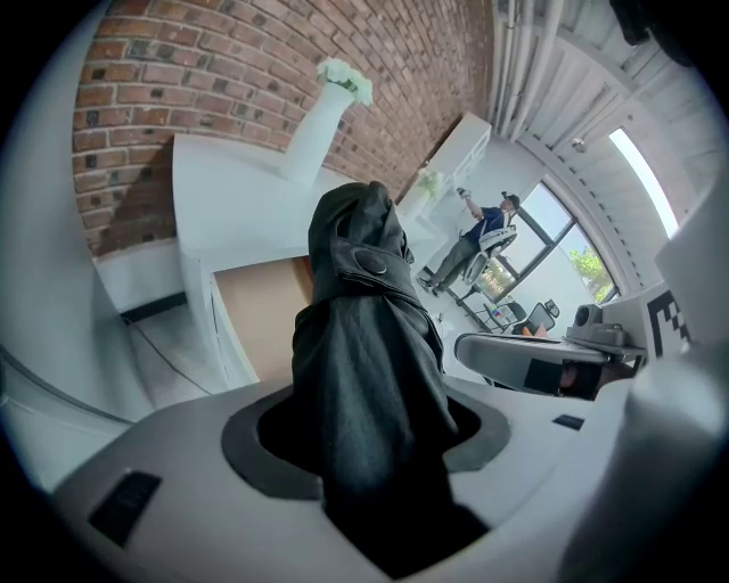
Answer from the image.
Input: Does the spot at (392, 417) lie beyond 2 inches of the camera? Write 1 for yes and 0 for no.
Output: 1
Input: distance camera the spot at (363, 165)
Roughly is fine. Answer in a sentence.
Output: The spot at (363, 165) lies at roughly 39 inches from the camera.
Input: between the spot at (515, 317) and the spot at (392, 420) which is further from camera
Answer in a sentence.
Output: For the spot at (515, 317) versus the spot at (392, 420), the deeper object is the spot at (515, 317).
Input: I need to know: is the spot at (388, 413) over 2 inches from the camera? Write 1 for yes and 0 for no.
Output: 1
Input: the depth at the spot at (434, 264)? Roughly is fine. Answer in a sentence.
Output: In camera coordinates, the spot at (434, 264) has a depth of 110 inches.
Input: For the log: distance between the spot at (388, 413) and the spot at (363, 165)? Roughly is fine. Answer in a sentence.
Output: The spot at (388, 413) and the spot at (363, 165) are 50 inches apart.
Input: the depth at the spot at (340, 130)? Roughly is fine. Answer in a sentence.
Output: From the lens, the spot at (340, 130) is about 26 inches away.
